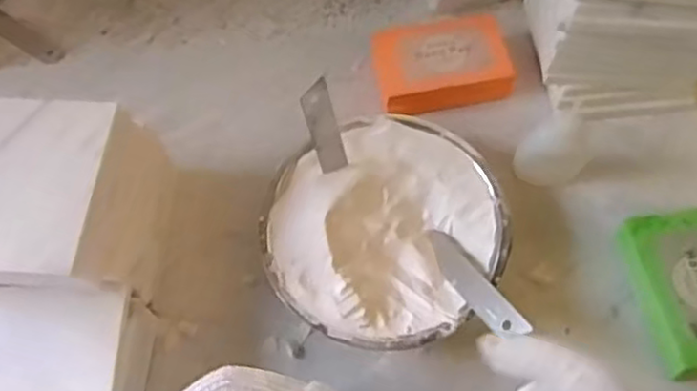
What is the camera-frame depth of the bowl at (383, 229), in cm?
44.3
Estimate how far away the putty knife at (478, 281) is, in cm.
40.9
